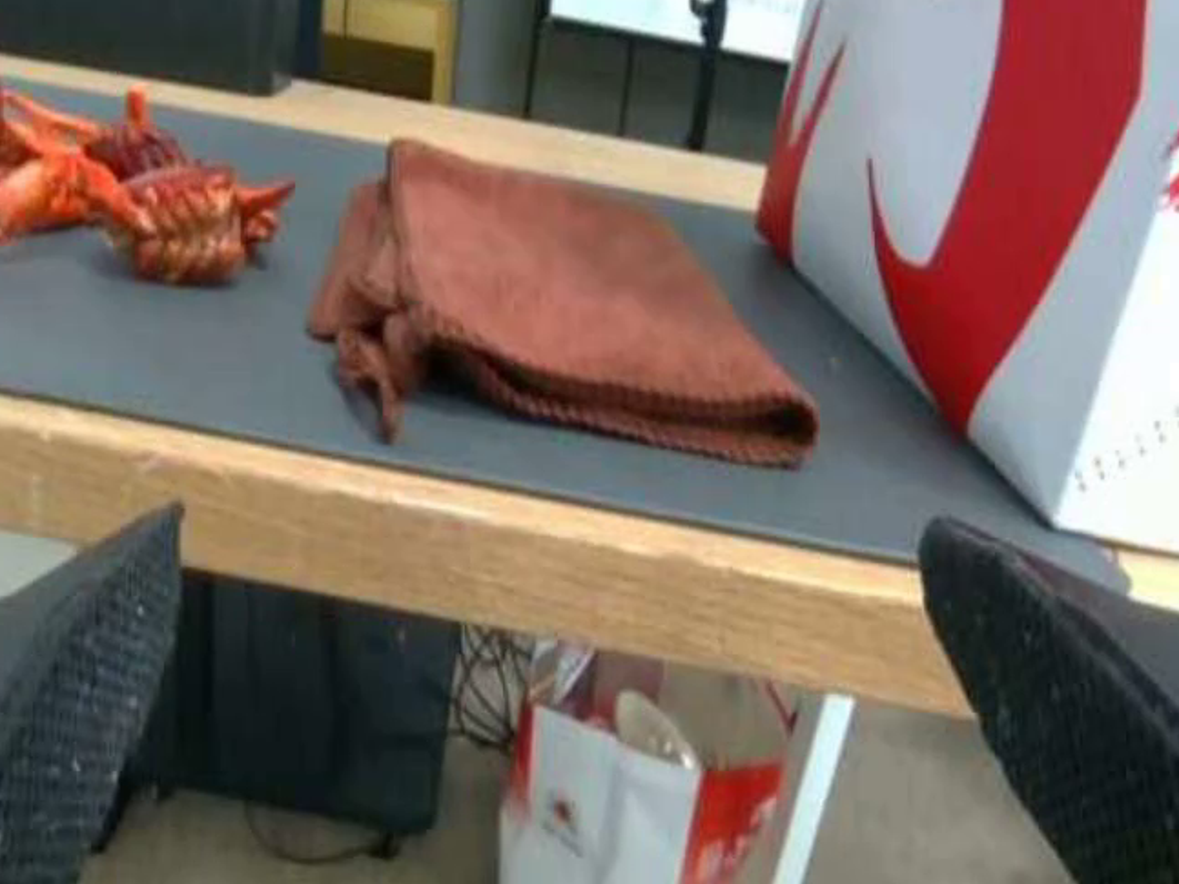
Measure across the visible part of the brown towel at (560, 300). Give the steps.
Actual size ≈ 13.9 cm
Edges: (323, 284), (732, 312)
Size in pixels = √((732 - 323)² + (312 - 284)²) = 410 px
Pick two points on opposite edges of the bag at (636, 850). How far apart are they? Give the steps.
Actual size ≈ 26.3 cm
Edges: (500, 823), (736, 871)
Size in pixels = √((736 - 500)² + (871 - 823)²) = 241 px
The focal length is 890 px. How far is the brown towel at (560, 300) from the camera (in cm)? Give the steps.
Depth = focal length × actual size / size in pixels = 890 × 13.9 / 410 = 30.2 cm
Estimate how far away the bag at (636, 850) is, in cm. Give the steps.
Depth = focal length × actual size / size in pixels = 890 × 26.3 / 241 = 97.1 cm
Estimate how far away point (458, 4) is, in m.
2.401
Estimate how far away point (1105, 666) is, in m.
0.090
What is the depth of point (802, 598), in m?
0.201
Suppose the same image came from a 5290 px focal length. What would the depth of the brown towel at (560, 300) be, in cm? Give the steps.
Depth = focal length × actual size / size in pixels = 5290 × 13.9 / 410 = 179.3 cm
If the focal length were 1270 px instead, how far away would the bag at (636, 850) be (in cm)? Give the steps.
Depth = focal length × actual size / size in pixels = 1270 × 26.3 / 241 = 138.6 cm
